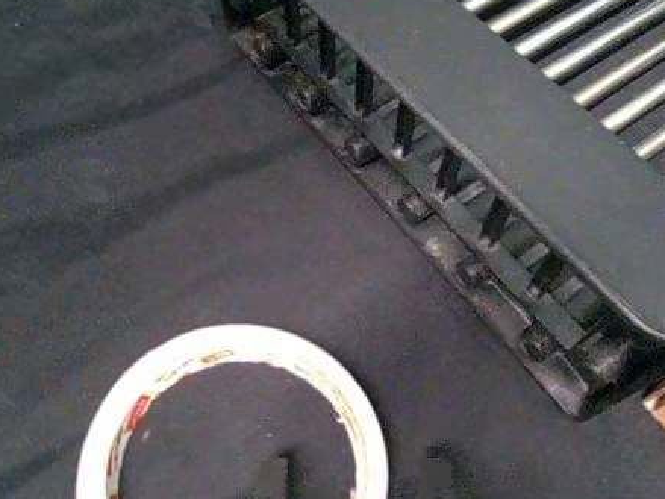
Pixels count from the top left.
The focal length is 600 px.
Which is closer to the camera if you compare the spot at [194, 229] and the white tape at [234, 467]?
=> white tape at [234, 467]
